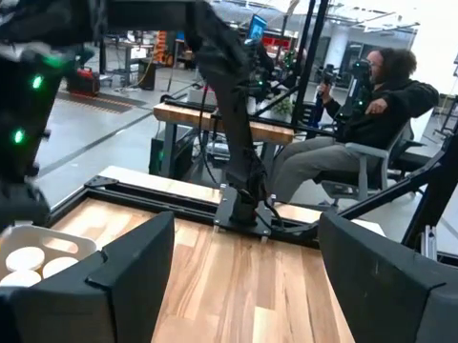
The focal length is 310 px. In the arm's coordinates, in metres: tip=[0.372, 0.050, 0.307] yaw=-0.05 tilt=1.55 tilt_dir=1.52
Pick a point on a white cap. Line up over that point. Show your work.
White cap: pixel (26, 258)
Spot straight below the gripper: below the picture
Error right in the picture ≈ -0.249 m
Error up in the picture ≈ 0.252 m
Picture right, in the arm's axes = (cos(yaw), sin(yaw)) = (cos(-0.05), sin(-0.05)) = (0.999, -0.050)
Picture up, in the arm's axes = (-sin(yaw), cos(yaw)) = (0.050, 0.999)
Move = error right · picture right + error up · picture up = -0.249 · (0.999, -0.050) + 0.252 · (0.050, 0.999) = (-0.236, 0.264) m
Target = tip + move = (0.372, 0.050) + (-0.236, 0.264) = (0.136, 0.314) m
Length of the move = √((-0.236)² + 0.264²) = 0.354 m
Lined up already (within 0.02 m)? 0.354 ≥ 0.02, so no
